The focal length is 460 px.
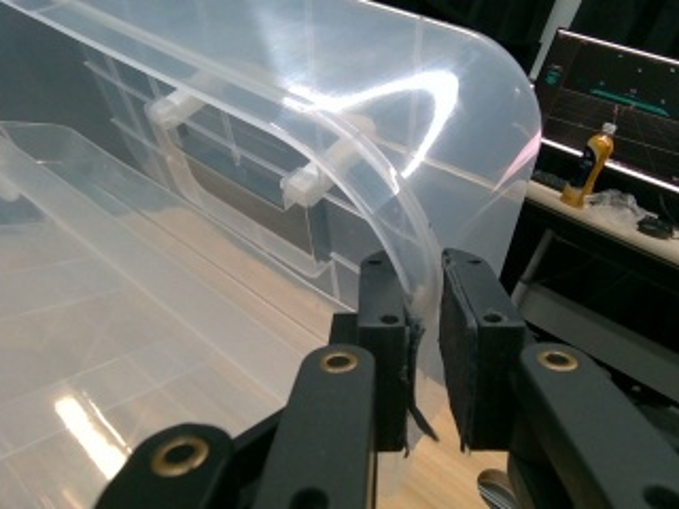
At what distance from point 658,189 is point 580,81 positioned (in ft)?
1.35

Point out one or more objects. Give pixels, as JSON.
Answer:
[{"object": "clear box", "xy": [359, 96]}]

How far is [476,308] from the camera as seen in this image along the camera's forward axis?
8.1 cm

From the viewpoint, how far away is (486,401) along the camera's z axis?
7.8cm

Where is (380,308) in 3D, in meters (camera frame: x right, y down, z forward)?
(0.008, 0.010, 0.086)

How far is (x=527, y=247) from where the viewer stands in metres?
1.74

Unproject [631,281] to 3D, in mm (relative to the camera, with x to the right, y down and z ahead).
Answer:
(1092, 100, 1623)

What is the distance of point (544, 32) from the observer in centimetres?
157.2

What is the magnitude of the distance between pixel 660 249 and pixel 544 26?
0.98 m

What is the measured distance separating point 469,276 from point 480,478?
0.35 m

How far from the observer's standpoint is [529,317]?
1595 mm

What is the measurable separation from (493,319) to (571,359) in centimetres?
1.5

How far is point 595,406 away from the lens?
0.192 ft

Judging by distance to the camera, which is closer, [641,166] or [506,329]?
[506,329]

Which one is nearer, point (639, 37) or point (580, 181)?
point (580, 181)

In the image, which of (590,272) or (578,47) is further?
(590,272)

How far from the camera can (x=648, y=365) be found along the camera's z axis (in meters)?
1.41

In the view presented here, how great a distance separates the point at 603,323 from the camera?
1463 millimetres
